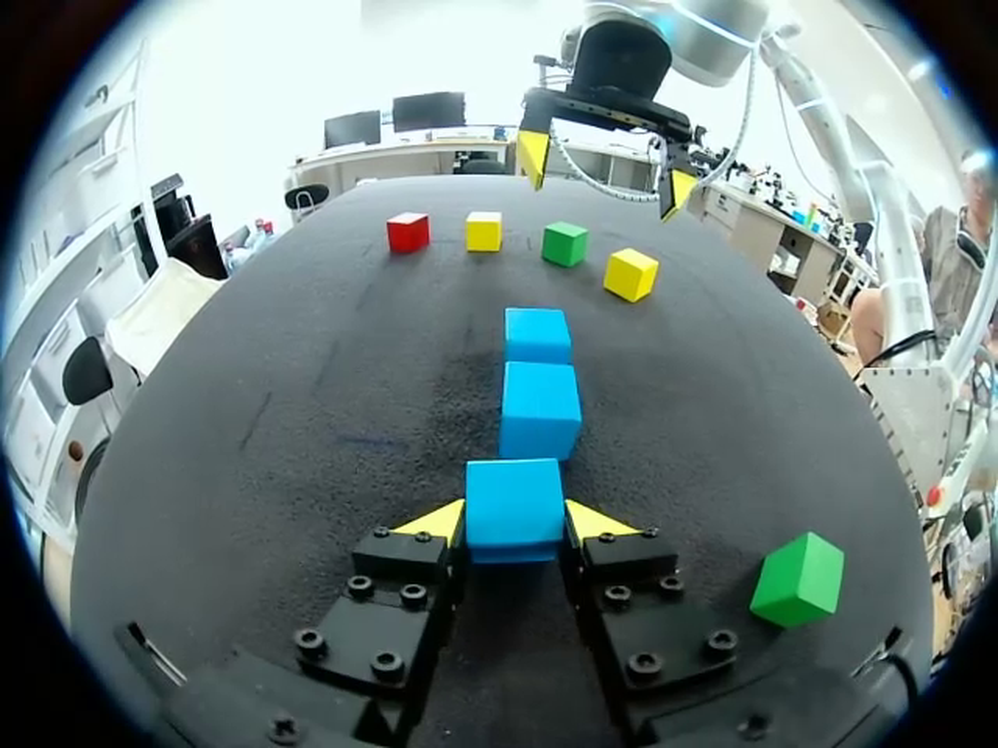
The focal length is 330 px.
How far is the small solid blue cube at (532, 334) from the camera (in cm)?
15.5
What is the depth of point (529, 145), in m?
0.169
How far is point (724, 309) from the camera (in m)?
0.255
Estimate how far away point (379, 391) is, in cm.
16.2
